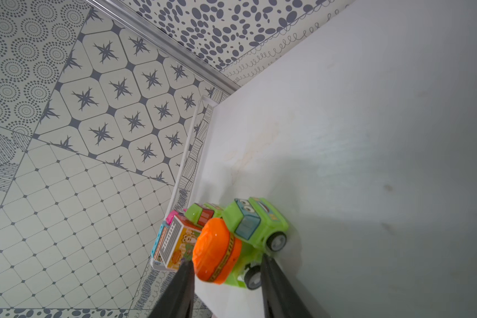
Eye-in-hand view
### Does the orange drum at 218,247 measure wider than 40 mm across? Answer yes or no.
No.

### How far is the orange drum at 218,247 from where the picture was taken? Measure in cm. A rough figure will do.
Roughly 10 cm.

